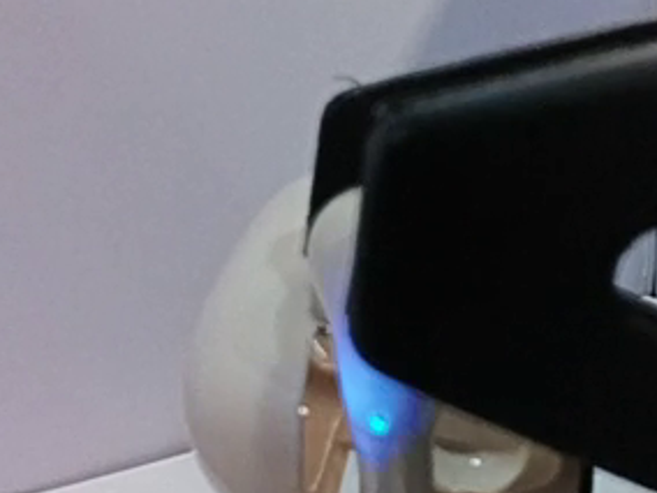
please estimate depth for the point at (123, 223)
about 662 millimeters
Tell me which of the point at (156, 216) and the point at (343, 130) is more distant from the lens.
the point at (156, 216)
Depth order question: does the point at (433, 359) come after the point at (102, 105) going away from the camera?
no
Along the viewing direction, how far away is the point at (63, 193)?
about 628 millimeters
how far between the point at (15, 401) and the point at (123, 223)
about 182 millimeters
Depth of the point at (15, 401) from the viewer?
about 642 millimeters
